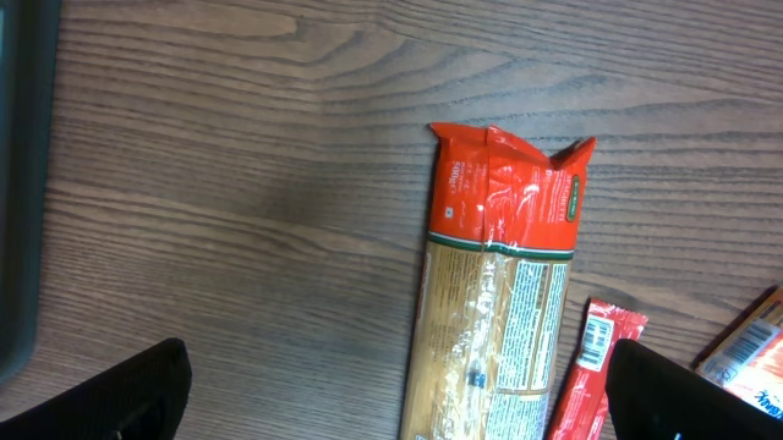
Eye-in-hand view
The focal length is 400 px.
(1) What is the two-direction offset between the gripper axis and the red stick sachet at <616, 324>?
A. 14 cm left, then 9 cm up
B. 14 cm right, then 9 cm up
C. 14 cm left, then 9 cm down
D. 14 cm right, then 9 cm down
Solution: D. 14 cm right, then 9 cm down
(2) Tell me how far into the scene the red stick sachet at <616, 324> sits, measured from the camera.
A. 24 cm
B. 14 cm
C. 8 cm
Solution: A. 24 cm
